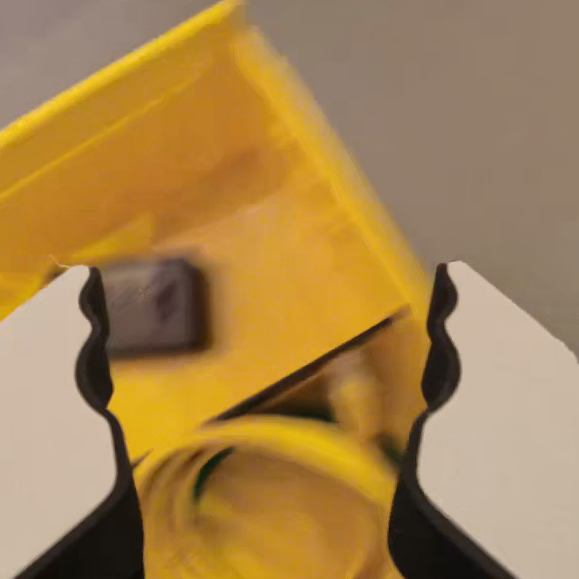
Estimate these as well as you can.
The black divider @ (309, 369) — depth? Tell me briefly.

Around 23.4 cm.

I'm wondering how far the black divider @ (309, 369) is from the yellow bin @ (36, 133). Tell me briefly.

roughly 15.1 cm

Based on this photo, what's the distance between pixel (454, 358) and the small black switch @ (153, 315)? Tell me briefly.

Just about 21.9 cm.

